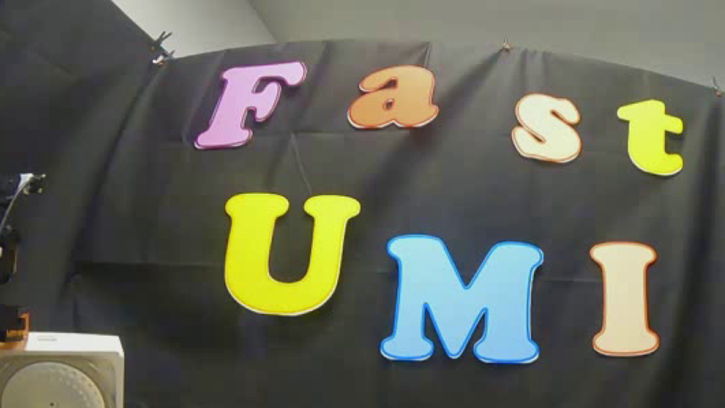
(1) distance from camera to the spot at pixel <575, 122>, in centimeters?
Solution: 108 cm, roughly.
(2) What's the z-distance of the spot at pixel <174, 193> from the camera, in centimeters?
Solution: Roughly 111 cm from the viewpoint.
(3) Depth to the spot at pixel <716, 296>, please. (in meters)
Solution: Looks like 0.78 m.
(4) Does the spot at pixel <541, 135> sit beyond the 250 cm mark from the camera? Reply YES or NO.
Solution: NO
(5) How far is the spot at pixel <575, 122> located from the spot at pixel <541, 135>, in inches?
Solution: About 5 in.
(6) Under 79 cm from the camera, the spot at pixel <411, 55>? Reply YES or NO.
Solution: NO
